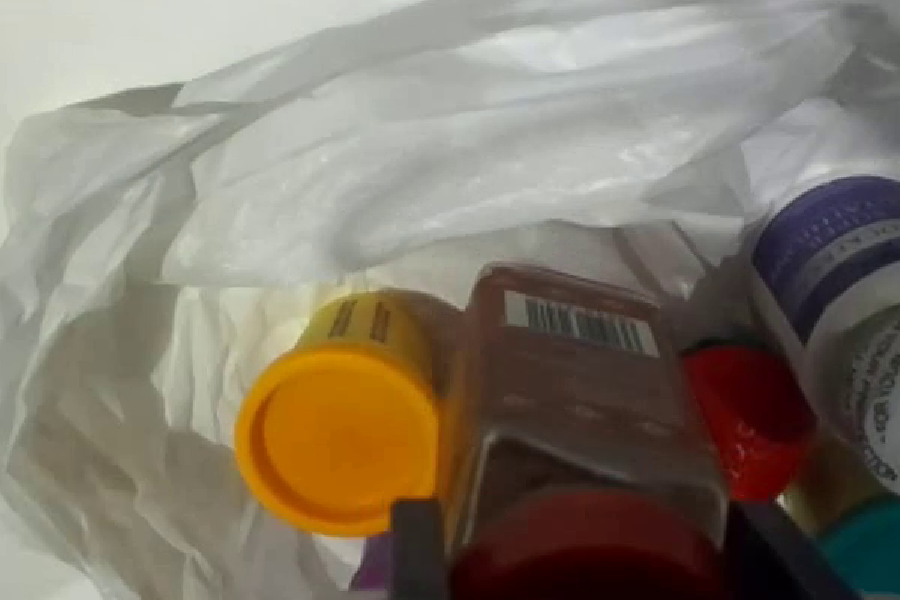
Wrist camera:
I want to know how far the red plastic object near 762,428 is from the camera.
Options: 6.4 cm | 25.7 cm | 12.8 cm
25.7 cm
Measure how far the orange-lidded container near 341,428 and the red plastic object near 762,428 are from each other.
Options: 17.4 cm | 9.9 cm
9.9 cm
